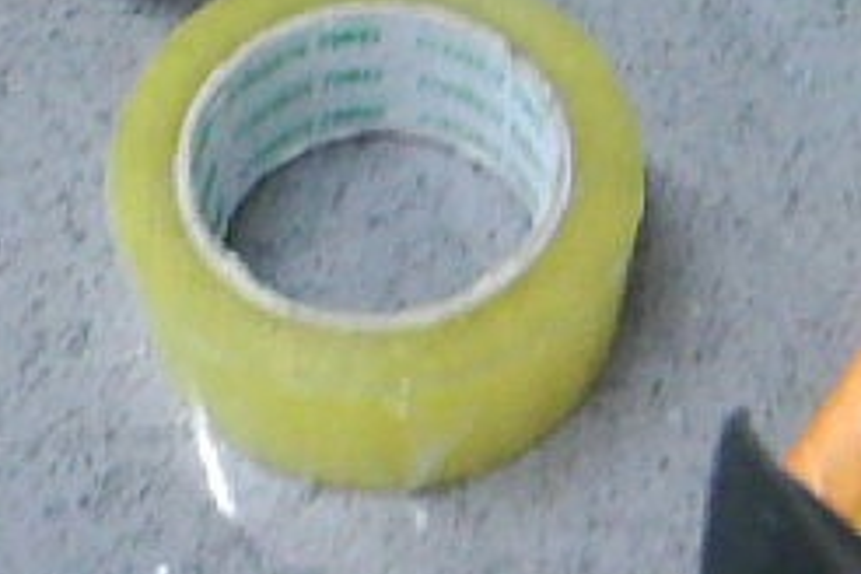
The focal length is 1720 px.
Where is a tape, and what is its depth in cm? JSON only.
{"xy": [348, 43], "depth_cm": 38.3}
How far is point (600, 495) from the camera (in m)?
0.359
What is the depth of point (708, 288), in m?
0.385
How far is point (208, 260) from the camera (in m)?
0.342
